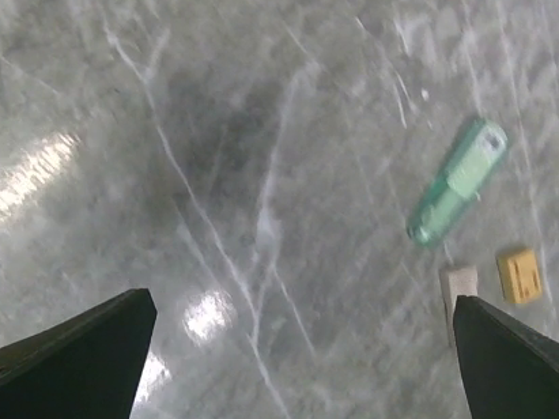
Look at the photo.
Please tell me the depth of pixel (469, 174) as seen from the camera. 0.309 m
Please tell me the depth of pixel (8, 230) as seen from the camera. 0.255 m
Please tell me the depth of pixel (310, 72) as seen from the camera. 0.290 m
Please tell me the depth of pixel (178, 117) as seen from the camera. 0.272 m
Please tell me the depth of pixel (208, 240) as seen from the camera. 0.281 m
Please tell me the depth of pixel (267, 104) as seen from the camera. 0.284 m
